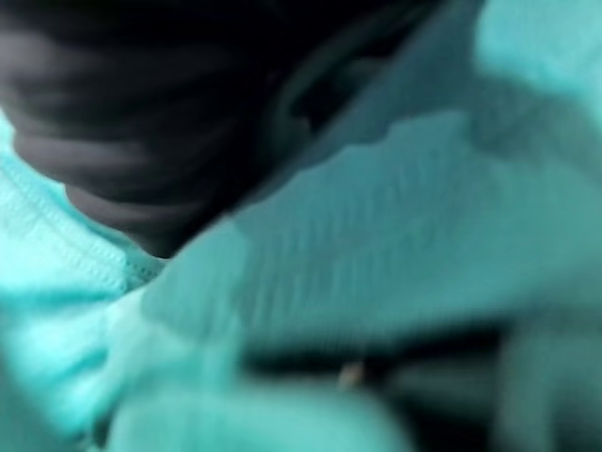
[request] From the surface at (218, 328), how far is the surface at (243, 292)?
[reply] 0.9 cm
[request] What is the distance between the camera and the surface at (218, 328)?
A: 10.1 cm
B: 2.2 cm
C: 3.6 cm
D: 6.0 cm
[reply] D
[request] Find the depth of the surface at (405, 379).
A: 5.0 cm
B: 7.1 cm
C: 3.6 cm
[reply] A
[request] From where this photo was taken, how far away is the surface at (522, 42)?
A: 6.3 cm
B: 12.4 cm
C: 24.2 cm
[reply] A
